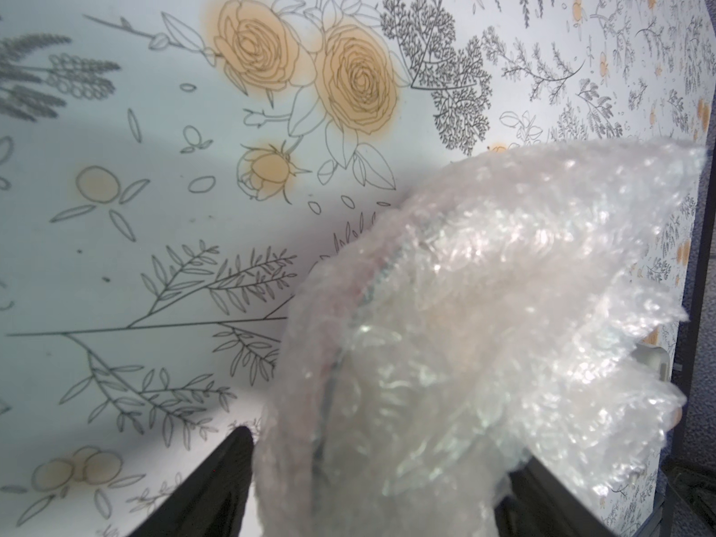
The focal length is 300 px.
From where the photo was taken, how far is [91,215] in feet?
0.280

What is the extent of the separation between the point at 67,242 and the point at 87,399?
0.042 m

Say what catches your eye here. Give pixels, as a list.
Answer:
- bowl (377,354)
- bubble wrap (511,303)

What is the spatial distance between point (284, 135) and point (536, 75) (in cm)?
18.2

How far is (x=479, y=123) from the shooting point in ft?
0.554

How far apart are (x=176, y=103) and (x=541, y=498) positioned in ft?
0.447

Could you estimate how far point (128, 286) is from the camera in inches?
3.58

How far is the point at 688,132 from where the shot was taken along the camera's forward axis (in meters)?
0.411

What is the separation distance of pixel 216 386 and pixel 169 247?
0.154ft

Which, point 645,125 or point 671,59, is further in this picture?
point 671,59

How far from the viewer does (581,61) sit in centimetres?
22.8

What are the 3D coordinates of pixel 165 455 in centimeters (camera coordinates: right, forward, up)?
(-6.2, 10.0, -5.7)

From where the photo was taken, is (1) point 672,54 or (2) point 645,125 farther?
(1) point 672,54

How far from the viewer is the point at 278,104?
109mm

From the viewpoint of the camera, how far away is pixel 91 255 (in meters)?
0.086

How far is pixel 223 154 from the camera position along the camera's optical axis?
0.101m

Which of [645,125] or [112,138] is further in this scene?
[645,125]

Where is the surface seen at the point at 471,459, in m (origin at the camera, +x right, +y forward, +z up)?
(0.029, 0.077, -0.046)
